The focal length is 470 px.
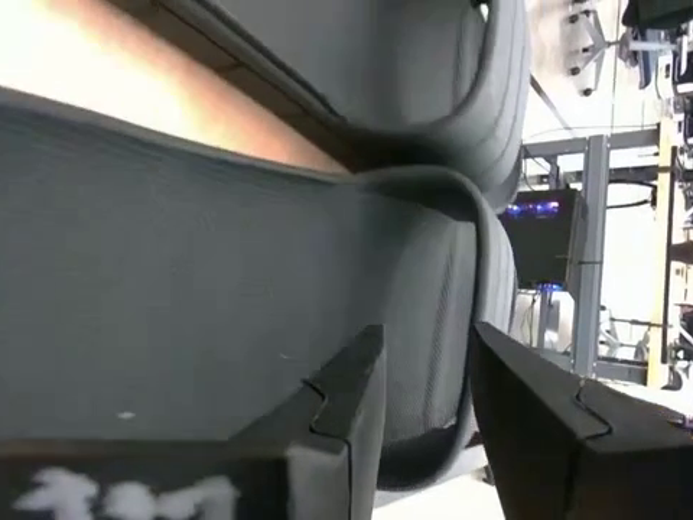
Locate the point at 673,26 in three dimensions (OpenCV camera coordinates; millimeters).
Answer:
(2237, -1598, 3024)

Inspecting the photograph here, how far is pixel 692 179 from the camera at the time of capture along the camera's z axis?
2.24m

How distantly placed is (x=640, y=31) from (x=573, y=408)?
3947 mm

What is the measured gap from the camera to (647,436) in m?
0.06

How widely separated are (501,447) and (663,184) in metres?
2.43

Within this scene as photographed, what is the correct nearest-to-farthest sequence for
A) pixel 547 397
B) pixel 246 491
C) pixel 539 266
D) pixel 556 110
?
pixel 246 491 < pixel 547 397 < pixel 539 266 < pixel 556 110

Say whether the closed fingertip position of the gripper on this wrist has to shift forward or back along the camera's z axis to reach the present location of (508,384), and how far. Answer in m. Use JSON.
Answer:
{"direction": "back", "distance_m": 0.031}

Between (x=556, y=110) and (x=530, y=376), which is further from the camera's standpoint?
(x=556, y=110)

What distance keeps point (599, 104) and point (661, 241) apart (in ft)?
7.77

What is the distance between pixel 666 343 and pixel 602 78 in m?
2.70

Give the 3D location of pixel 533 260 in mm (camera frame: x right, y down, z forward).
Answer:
(883, 3, 2144)

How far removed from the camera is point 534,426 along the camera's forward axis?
0.221ft

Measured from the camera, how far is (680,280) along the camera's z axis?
7.011ft

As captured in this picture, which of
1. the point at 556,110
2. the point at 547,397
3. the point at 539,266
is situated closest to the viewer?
the point at 547,397

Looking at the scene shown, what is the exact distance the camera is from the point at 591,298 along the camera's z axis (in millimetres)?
2150

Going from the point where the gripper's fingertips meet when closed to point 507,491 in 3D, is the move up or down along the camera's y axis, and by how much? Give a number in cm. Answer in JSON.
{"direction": "down", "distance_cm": 2.1}

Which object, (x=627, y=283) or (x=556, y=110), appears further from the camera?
(x=556, y=110)

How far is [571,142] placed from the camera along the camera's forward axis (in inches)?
93.67

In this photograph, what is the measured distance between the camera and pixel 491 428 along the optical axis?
0.09m

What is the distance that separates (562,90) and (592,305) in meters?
1.83

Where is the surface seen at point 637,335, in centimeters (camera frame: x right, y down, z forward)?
(141.4, 36.8, 215.9)

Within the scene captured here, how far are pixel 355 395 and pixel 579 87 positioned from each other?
4.10m

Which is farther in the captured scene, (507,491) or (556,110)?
(556,110)

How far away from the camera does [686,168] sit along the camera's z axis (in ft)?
7.35

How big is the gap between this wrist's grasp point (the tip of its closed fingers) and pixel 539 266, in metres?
2.20

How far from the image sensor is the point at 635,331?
85.23 inches

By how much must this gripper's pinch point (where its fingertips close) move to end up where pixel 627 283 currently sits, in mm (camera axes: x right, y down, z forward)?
(1435, 104, 2200)
